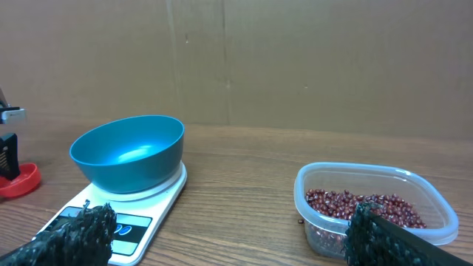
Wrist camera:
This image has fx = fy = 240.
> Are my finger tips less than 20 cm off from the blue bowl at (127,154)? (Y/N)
N
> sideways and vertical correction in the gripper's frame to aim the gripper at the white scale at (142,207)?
left: 13.2 cm; down: 16.9 cm
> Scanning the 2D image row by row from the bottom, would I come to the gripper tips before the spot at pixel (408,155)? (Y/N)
Y
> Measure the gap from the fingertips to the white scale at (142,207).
28.8 cm
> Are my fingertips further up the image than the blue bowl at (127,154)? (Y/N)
N
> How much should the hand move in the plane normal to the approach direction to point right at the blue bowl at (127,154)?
left: 19.8 cm; down: 14.8 cm
